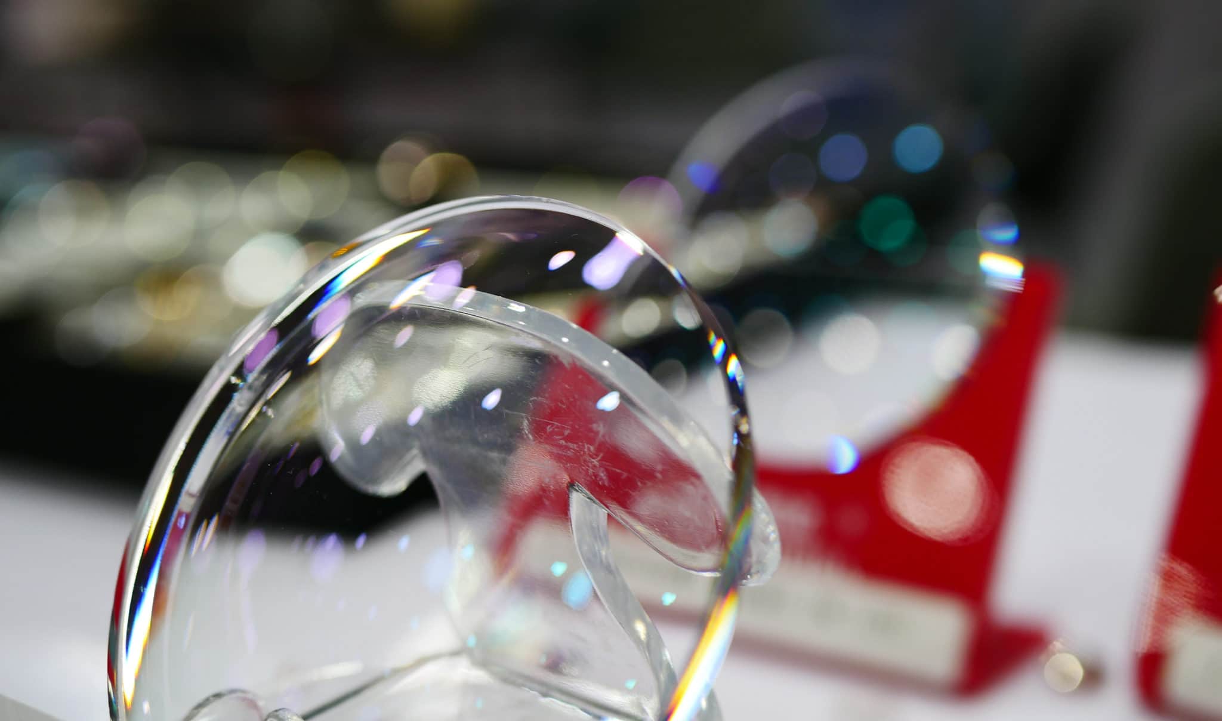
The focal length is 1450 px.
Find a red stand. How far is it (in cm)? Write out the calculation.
Pixel: (836, 529)
Edges: (518, 495), (997, 529)
Apparent size = √((997 − 518)² + (529 − 495)²) = 480 px
Actual size ≈ 8.3 cm
Depth = focal length × actual size ÷ apparent size = 1450 × 8.3 ÷ 480 = 25.1 cm
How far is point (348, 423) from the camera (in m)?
0.192
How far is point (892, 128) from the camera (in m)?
0.352
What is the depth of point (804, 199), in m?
0.365
